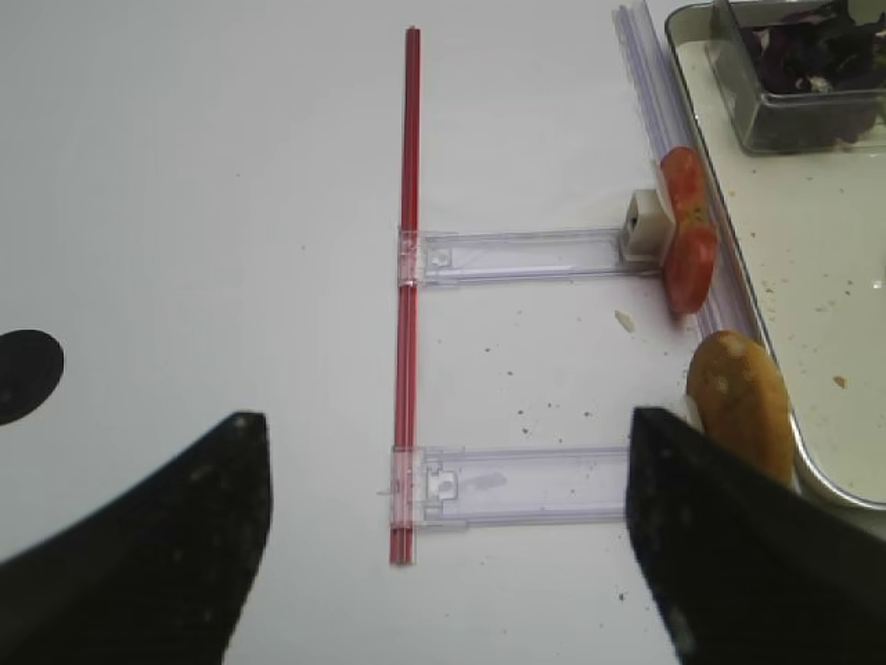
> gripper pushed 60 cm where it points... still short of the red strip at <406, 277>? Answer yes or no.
no
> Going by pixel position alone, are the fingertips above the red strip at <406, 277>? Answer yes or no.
no
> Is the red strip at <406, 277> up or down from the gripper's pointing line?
down
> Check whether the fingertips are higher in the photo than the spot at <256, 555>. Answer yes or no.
yes
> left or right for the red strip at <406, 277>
left
